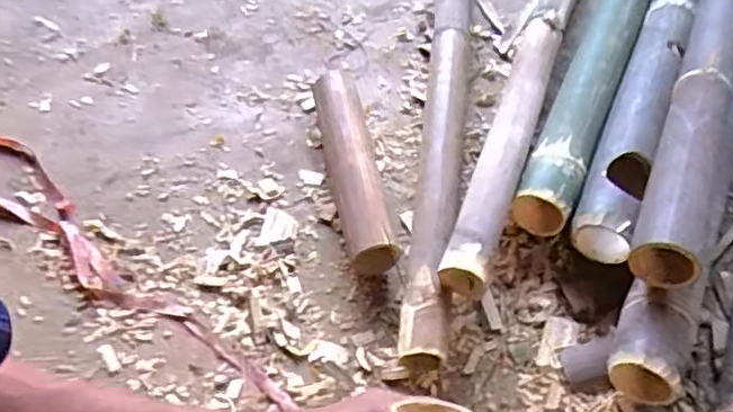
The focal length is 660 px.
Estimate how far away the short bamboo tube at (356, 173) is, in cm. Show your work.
Edges: (325, 72), (379, 275)
Actual span ≈ 23.1 cm
Apparent span = √((379 - 325)² + (275 - 72)²) = 210 px
Distance = focal length × actual span / apparent span = 660 × 23.1 / 210 = 72.6 cm
